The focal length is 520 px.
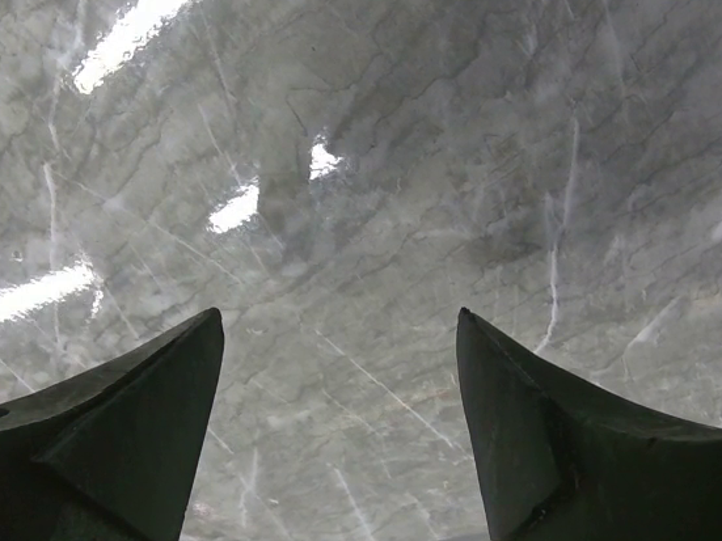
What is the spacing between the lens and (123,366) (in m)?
0.10

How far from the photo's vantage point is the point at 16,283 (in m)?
0.19

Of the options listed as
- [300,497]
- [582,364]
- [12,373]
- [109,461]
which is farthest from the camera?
[300,497]

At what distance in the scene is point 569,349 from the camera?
0.18 metres

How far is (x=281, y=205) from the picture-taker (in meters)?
0.15

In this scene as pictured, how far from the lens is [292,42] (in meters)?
0.12

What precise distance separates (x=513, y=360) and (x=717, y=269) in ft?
0.30

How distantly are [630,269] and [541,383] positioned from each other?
0.08 metres

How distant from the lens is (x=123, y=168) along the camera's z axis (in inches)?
5.97

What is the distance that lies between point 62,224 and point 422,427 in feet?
0.52

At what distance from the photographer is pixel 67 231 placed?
6.68 inches

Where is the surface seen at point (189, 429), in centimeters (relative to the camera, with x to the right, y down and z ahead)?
(-4.1, 3.8, 12.2)

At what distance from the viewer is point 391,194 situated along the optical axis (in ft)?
0.48

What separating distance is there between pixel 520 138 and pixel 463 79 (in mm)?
22

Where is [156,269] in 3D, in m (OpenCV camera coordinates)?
(-0.071, 0.000, 0.177)

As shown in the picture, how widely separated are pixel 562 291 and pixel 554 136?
0.177 feet

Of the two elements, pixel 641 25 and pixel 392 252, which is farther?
pixel 392 252

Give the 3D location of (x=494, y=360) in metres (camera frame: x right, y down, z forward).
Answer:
(0.027, 0.019, 0.106)

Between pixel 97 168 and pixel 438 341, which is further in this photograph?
pixel 438 341

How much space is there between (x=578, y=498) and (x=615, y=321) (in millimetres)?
117

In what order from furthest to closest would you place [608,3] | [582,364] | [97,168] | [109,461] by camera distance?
[582,364] > [97,168] > [608,3] > [109,461]

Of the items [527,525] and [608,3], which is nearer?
[527,525]

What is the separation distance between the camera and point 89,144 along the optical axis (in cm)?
14.7
